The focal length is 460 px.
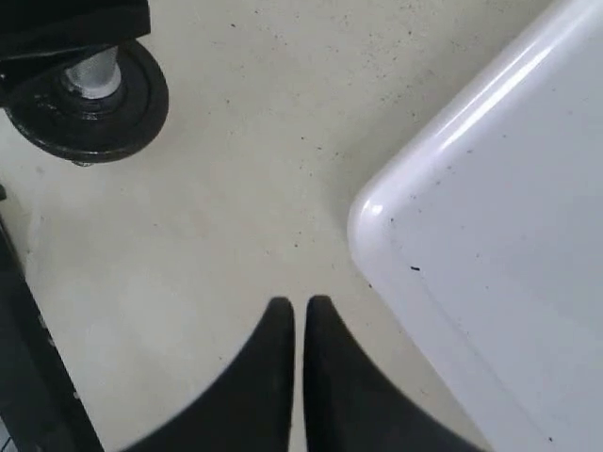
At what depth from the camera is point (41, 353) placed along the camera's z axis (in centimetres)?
41.7

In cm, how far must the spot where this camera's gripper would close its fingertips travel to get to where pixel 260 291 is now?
17.0

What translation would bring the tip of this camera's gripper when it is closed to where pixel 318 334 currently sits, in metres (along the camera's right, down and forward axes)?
(0.004, -0.006, -0.025)

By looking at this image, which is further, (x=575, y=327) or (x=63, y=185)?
(x=63, y=185)

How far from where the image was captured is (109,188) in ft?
1.227

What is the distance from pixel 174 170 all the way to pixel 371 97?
0.157 m

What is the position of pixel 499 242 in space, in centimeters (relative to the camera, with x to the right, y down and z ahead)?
(8.9, 1.6, 20.7)

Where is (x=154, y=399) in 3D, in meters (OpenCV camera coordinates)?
(-0.107, 0.142, 0.344)

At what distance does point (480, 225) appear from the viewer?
8.34 inches

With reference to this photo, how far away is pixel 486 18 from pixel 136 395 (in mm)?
342

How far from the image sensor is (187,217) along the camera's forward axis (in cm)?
32.4

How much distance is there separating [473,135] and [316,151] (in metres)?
0.086

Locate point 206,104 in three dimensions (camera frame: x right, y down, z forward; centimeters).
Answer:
(-6.2, -6.8, 31.2)

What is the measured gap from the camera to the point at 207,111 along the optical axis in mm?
311

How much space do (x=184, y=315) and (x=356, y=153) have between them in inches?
6.78

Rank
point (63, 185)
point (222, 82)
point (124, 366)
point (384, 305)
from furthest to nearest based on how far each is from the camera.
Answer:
1. point (63, 185)
2. point (124, 366)
3. point (222, 82)
4. point (384, 305)

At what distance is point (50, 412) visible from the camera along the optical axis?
0.396 m

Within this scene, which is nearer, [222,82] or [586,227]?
[586,227]

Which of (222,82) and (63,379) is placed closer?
(222,82)

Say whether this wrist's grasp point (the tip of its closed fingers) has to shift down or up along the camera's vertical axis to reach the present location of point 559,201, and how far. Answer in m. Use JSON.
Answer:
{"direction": "up", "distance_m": 0.034}

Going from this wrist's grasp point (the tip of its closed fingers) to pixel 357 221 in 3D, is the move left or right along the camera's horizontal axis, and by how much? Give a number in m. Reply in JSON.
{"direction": "right", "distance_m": 0.030}

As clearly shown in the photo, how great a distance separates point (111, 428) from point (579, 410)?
1.103 feet

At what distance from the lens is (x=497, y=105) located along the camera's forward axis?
0.677ft

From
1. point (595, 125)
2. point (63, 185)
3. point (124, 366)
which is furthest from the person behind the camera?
point (63, 185)

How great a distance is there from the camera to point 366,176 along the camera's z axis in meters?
0.245

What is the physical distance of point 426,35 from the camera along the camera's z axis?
0.742 ft

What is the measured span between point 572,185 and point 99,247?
33.8 cm
